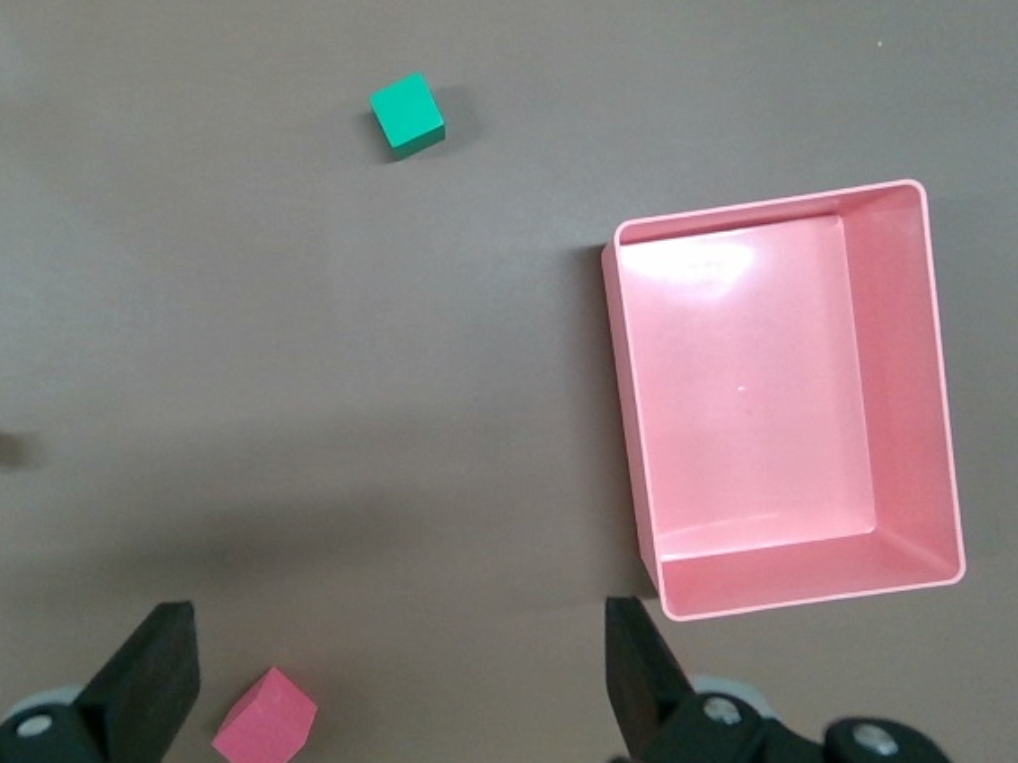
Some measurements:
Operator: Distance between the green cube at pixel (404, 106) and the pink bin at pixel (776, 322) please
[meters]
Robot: 0.384
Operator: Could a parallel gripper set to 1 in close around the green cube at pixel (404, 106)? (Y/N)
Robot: N
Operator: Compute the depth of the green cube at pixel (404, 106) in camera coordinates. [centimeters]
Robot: 58.0
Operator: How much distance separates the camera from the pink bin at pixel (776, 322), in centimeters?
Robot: 63.2
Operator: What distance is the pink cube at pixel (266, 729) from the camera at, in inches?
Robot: 23.6
